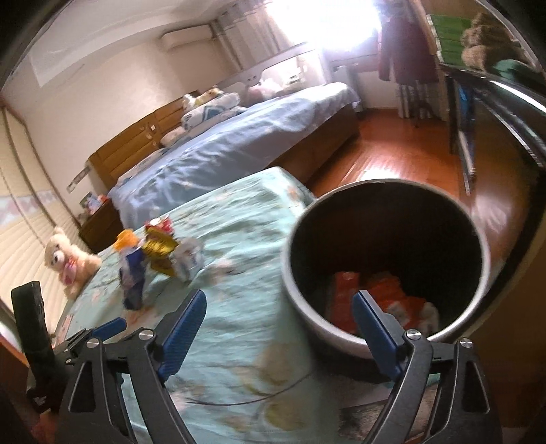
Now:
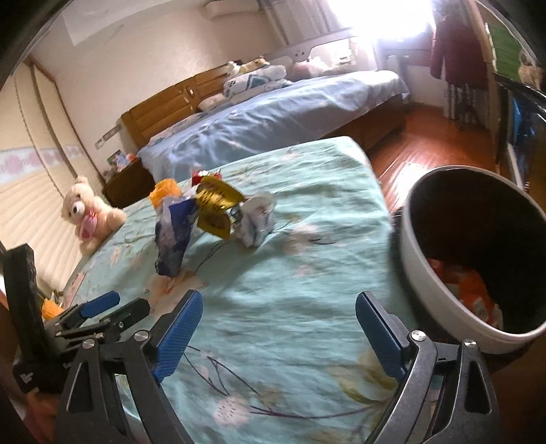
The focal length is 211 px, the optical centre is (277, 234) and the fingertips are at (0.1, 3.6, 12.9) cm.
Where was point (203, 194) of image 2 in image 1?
[148, 244]
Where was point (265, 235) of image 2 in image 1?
[196, 271]
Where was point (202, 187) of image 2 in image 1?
[148, 237]
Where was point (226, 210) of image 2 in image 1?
[167, 254]
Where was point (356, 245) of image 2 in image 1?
[259, 272]
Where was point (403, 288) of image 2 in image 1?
[291, 305]
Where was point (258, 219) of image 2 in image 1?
[186, 260]
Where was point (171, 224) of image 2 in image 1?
[129, 270]
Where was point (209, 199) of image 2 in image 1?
[152, 248]
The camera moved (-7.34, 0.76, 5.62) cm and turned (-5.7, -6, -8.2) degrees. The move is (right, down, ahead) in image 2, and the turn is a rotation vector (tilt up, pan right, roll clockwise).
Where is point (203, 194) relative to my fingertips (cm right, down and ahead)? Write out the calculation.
In image 1: (148, 244)
Lens distortion: too large to triangulate
Estimated depth ≈ 22.9 cm
Right of the camera ≈ -8.4 cm
Down from the camera ≈ -4.5 cm
Offset = (right, down, depth) - fingertips = (-8.4, -4.5, 22.9) - (0.1, 3.6, 12.9) = (-8.5, -8.1, 10.0) cm
Between the fingers? no
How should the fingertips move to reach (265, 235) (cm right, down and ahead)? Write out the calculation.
In image 1: (196, 271)
Lens distortion: too large to triangulate
Estimated depth ≈ 23.0 cm
Right of the camera = (x - centre x) * depth / focal length = (265 - 277) * 23.0 / 211 = -1.3 cm
Down from the camera = (y - centre y) * depth / focal length = (235 - 234) * 23.0 / 211 = 0.1 cm
Offset = (right, down, depth) - fingertips = (-1.3, 0.1, 23.0) - (0.1, 3.6, 12.9) = (-1.4, -3.5, 10.1) cm
Between the fingers? no
